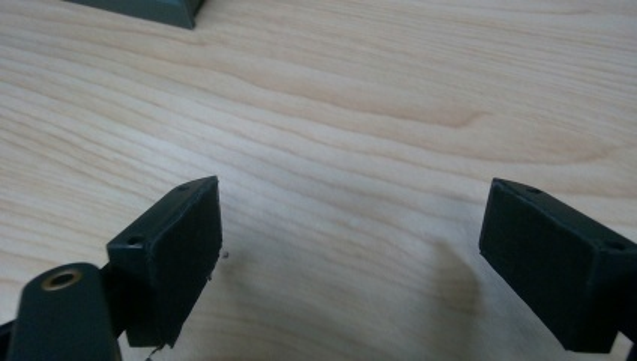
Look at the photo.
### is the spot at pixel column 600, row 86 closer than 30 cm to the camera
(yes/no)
Yes.

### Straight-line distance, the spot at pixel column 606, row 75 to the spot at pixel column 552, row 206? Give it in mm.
127

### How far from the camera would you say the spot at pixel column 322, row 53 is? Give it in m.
0.159

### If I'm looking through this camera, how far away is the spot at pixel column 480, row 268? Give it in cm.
10.7

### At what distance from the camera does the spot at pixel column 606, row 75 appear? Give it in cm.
15.3

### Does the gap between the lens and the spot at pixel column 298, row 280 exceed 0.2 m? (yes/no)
No.

